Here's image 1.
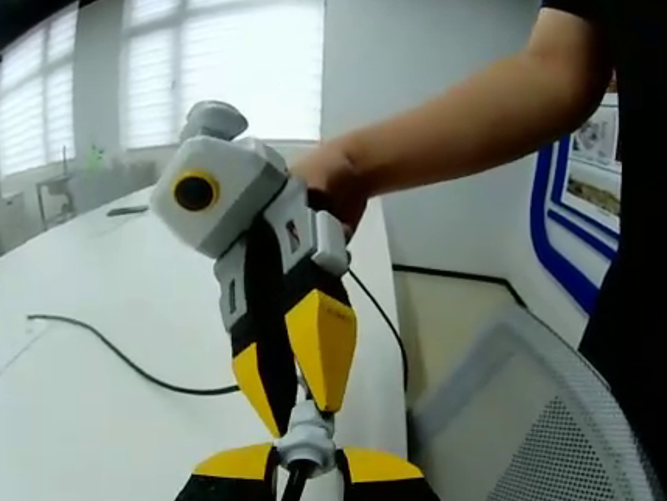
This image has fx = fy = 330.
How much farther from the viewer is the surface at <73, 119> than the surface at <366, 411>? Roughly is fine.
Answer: roughly 208 centimetres
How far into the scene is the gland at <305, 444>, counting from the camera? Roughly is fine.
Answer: roughly 10 centimetres
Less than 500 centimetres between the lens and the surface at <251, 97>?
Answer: yes
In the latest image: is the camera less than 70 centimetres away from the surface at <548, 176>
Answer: no
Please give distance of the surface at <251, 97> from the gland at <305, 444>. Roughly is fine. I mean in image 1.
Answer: roughly 264 centimetres
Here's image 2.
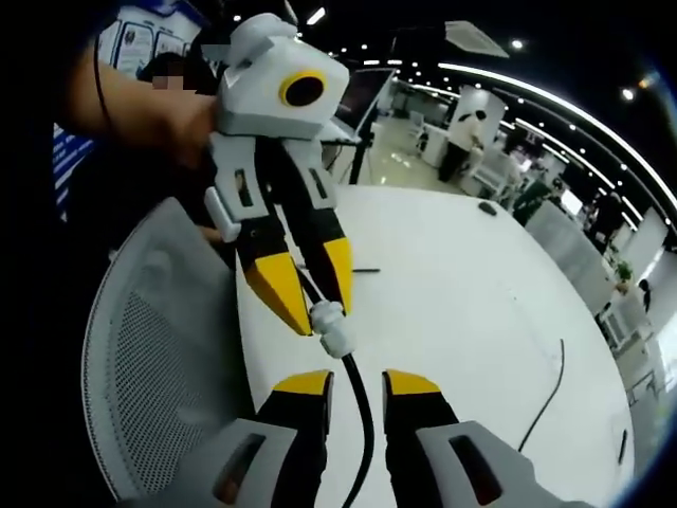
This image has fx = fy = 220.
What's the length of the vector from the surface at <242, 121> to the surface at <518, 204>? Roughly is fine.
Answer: roughly 303 centimetres
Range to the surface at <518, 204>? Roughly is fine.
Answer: roughly 211 centimetres
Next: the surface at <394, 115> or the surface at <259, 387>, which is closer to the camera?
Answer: the surface at <259, 387>
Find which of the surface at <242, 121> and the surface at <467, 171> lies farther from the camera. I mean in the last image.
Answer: the surface at <467, 171>
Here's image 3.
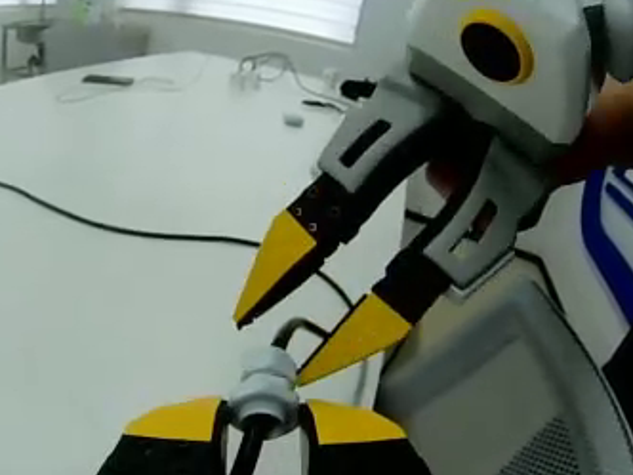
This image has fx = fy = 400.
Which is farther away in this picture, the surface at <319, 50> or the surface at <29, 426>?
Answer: the surface at <319, 50>
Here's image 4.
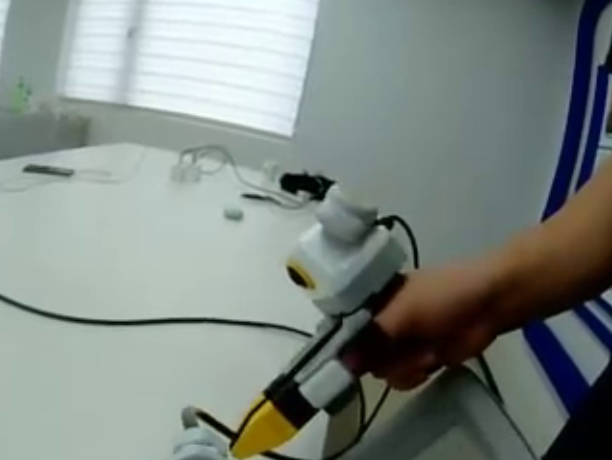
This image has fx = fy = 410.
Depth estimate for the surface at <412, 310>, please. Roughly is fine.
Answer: roughly 26 centimetres
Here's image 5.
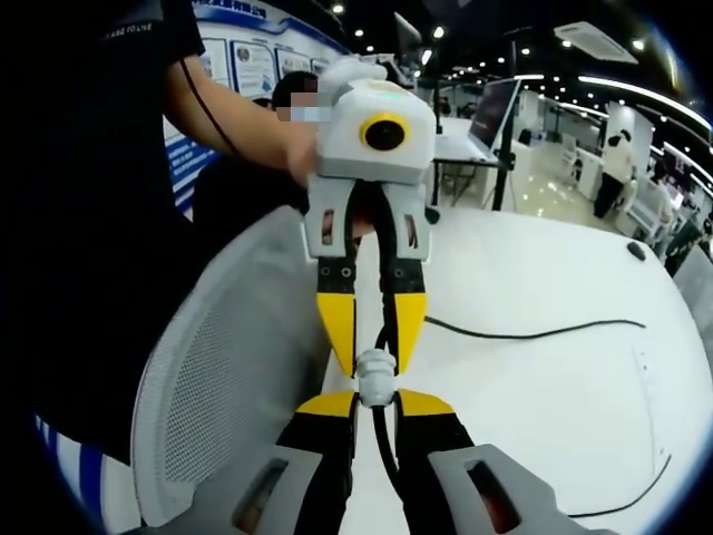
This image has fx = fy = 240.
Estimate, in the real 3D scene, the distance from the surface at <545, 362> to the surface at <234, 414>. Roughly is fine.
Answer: roughly 42 centimetres
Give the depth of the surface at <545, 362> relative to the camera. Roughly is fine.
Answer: roughly 26 centimetres
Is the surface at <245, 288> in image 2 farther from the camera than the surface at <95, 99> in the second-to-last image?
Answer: no
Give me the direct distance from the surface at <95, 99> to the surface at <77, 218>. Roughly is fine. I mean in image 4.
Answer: roughly 223 centimetres
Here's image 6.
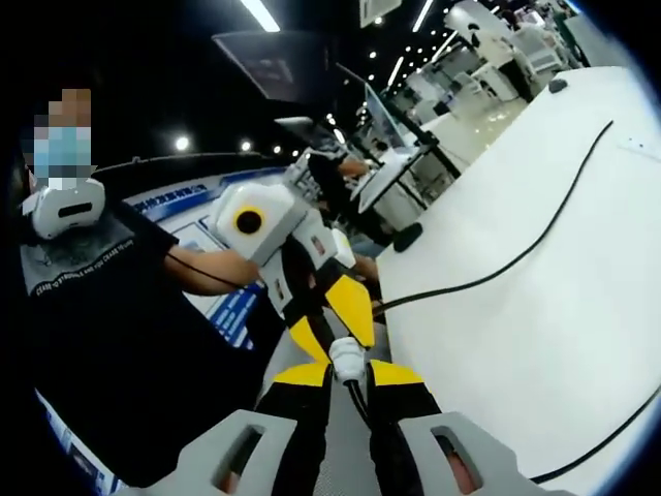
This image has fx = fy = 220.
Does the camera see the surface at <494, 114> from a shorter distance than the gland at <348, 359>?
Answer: no
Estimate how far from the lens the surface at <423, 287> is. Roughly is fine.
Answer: roughly 39 centimetres
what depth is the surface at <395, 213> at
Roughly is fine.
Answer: roughly 179 centimetres
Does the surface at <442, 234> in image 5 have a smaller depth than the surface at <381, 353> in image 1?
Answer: no
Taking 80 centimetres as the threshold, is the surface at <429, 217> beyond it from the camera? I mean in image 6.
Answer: no
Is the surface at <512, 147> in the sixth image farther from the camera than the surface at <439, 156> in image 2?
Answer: no
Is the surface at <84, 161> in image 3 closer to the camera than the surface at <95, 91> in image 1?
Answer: yes
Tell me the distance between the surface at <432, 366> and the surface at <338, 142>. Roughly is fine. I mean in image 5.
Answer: roughly 28 centimetres
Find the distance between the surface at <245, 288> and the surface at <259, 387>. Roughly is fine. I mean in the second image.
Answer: roughly 16 centimetres
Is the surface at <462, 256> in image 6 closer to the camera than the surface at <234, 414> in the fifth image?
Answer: no
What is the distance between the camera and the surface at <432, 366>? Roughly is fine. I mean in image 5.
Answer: roughly 29 centimetres
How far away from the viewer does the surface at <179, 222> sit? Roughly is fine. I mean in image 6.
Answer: roughly 152 centimetres
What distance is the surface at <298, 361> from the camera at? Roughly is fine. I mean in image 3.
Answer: roughly 37 centimetres
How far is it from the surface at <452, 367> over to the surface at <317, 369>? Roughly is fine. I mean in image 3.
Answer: roughly 21 centimetres
